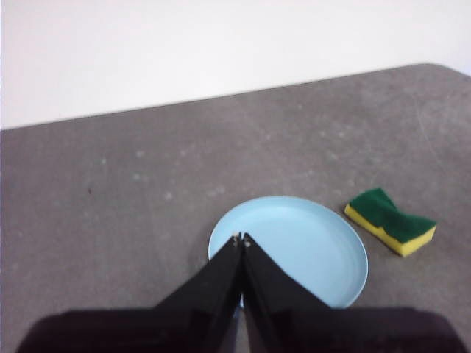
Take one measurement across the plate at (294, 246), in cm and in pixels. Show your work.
True size ≈ 20.0 cm
Edge pixels: (224, 216), (368, 272)
Apparent size = √((368 - 224)² + (272 - 216)²) = 155 px
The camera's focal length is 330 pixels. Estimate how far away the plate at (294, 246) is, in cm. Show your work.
Distance = focal length × true size / apparent size = 330 × 20.0 / 155 = 42.6 cm
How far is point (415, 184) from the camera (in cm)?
58.3
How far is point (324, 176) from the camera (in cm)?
59.7
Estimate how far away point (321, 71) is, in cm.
93.5
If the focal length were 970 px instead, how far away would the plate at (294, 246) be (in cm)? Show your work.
Distance = focal length × true size / apparent size = 970 × 20.0 / 155 = 125.2 cm
